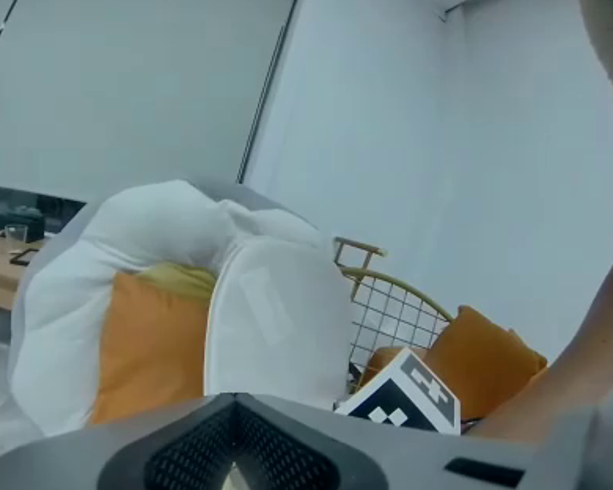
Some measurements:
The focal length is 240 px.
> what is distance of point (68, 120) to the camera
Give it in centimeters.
78.3 cm, roughly.
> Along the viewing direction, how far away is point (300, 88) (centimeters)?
The depth is 111.1 cm.
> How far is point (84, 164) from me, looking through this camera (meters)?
About 0.869 m from the camera.
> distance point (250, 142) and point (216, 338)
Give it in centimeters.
120.1 cm
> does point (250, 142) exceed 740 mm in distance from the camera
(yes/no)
yes
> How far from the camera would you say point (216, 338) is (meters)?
I'd estimate 0.240 m.
